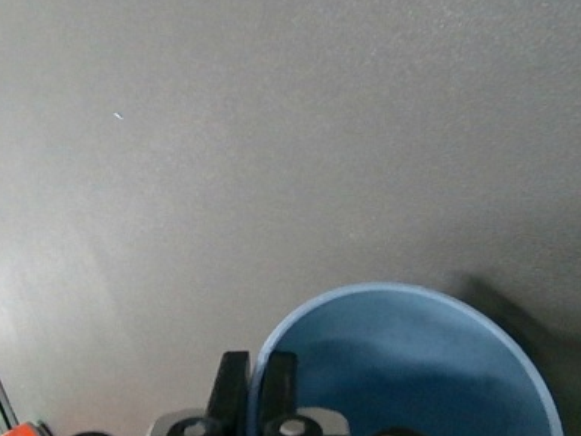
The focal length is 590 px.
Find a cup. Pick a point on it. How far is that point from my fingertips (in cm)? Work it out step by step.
Where the fingertips would meet: at (260, 411), depth ≈ 16.4 cm
Cup: at (427, 382), depth ≈ 17.1 cm
Ahead = object depth - fingertip depth = 17.1 - 16.4 = 0.7 cm
Right of the fingertips ≈ 4.8 cm
Down from the fingertips ≈ -0.6 cm
Total distance = √(ahead² + right² + down²) = √(0.7² + 4.8² + (-0.6)²) = 4.9 cm
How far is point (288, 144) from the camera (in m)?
0.223
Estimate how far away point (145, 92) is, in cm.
29.7
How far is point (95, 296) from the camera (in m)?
0.462
